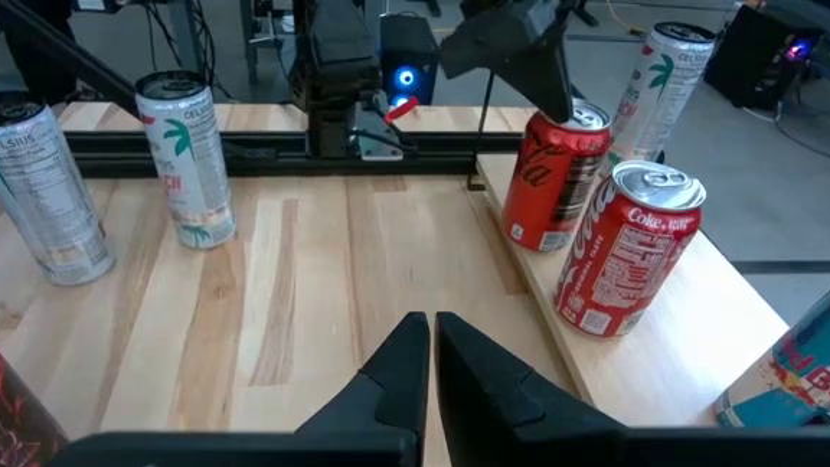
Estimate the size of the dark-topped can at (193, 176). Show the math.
Real size ≈ 15.9 cm
Edge pixels: (167, 72), (211, 247)
Size in pixels = √((211 − 167)² + (247 − 72)²) = 180 px
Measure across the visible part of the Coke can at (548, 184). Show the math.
Real size ≈ 12.9 cm
Edge pixels: (524, 247), (581, 100)
Size in pixels = √((581 − 524)² + (247 − 100)²) = 158 px
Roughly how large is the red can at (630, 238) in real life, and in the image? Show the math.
Real size ≈ 12.5 cm
Edge pixels: (579, 327), (671, 167)
Size in pixels = √((671 − 579)² + (327 − 167)²) = 185 px
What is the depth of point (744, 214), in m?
2.07
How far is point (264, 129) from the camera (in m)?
0.64
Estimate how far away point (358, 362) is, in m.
0.38
